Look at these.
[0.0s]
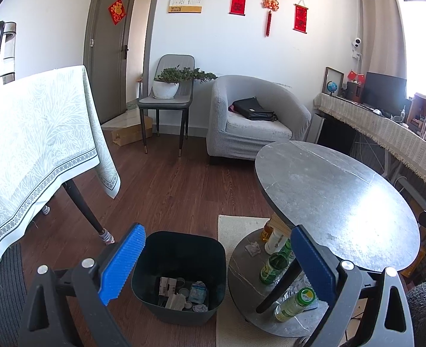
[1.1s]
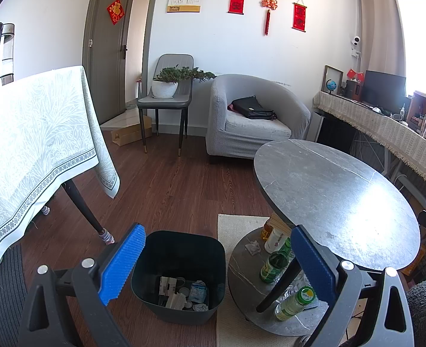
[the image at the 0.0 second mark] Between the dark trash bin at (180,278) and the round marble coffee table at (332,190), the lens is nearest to the round marble coffee table.
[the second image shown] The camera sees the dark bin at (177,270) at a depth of 0.59 m.
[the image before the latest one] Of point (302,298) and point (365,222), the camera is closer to point (365,222).
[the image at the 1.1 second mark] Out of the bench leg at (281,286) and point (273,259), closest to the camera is the bench leg at (281,286).
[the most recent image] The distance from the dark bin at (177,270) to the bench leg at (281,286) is 0.39 m.
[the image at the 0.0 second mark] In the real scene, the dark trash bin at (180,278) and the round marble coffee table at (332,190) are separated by 0.59 m, point to point.
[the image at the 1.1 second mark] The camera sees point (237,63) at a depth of 1.47 m.
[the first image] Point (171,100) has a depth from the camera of 1.34 m.
